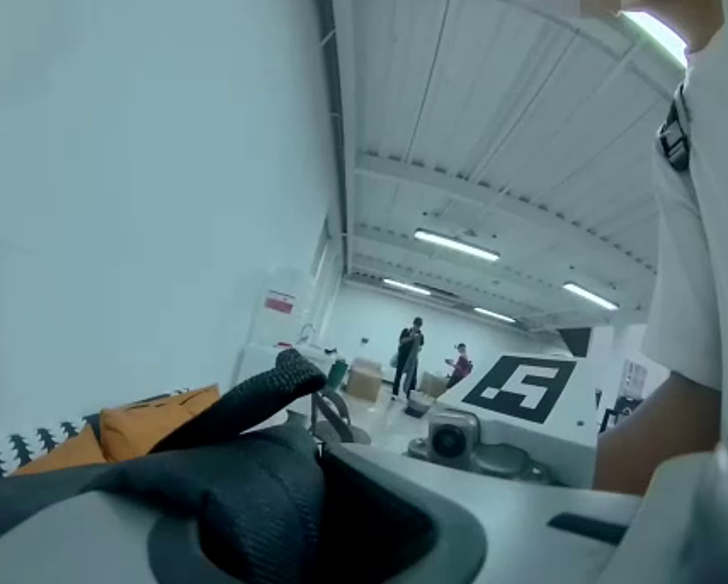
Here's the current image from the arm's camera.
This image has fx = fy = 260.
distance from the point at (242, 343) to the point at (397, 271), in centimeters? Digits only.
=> 407.1
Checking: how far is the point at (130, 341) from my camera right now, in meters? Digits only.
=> 0.555
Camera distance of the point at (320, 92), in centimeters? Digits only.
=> 177.6
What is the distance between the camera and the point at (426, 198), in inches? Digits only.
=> 138.5
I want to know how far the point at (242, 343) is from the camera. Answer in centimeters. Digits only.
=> 142.2
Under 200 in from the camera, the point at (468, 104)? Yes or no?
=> Yes
